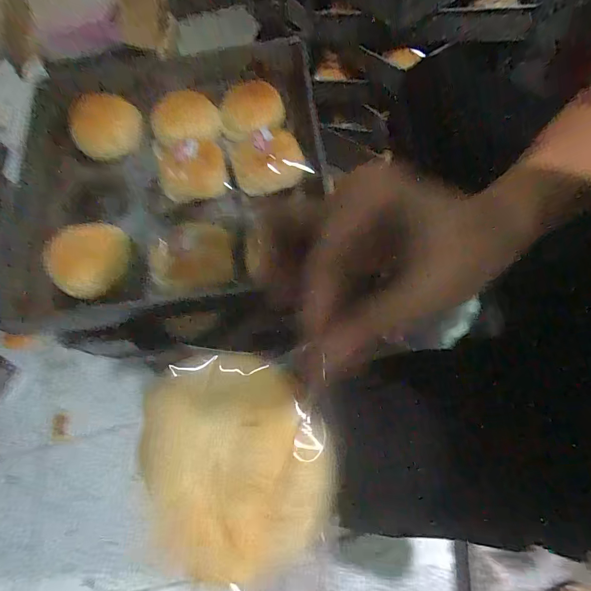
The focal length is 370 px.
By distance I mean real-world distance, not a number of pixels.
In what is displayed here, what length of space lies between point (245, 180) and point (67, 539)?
0.739 m

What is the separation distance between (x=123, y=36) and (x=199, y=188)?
19.20 inches

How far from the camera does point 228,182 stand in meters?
0.484

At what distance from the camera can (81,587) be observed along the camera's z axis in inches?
26.22

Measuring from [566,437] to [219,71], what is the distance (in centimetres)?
71.9

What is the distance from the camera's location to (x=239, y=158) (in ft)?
1.625

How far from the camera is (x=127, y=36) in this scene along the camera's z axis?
731 millimetres

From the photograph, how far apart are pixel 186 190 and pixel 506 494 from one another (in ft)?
1.544

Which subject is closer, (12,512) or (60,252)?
(60,252)

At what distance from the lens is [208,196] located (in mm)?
493

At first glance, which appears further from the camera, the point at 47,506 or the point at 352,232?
the point at 47,506

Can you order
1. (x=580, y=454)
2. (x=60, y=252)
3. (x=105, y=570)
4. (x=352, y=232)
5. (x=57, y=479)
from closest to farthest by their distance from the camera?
1. (x=352, y=232)
2. (x=580, y=454)
3. (x=60, y=252)
4. (x=105, y=570)
5. (x=57, y=479)

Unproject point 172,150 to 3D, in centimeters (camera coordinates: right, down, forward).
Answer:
(-16.0, -19.0, 48.7)

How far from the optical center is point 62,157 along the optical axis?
51.9 cm

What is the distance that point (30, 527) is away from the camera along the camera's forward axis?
28.04 inches

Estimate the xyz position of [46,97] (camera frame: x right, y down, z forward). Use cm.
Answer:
(-38.2, -30.4, 57.2)

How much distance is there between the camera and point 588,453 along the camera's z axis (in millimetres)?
275

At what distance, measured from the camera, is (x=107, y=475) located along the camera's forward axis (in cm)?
75.0

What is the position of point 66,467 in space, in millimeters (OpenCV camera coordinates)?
(-464, 349, 756)

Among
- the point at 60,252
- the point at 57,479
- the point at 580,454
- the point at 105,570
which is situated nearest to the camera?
the point at 580,454

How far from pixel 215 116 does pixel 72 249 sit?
26.0 cm

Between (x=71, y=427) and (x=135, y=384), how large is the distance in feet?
0.507

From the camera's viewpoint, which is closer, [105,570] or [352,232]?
[352,232]
